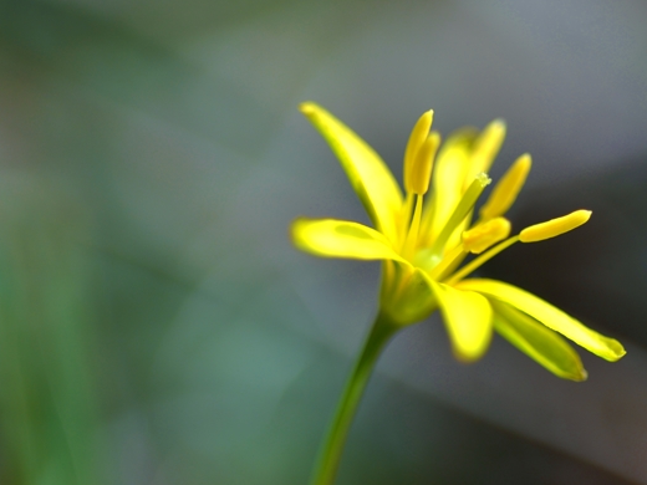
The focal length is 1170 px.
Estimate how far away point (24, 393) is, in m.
0.10
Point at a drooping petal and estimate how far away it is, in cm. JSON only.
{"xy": [548, 316], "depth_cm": 6.0}
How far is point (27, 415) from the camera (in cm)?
9.9
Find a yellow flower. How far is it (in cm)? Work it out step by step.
Location: (447, 241)
Opposite edges: (301, 108), (585, 371)
Size in the image = √((585 − 301)² + (371 − 108)²) = 387 px
True size ≈ 2.2 cm
Distance from the camera = focal length × true size / size in the image = 1170 × 2.2 / 387 = 6.7 cm
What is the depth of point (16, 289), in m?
0.10
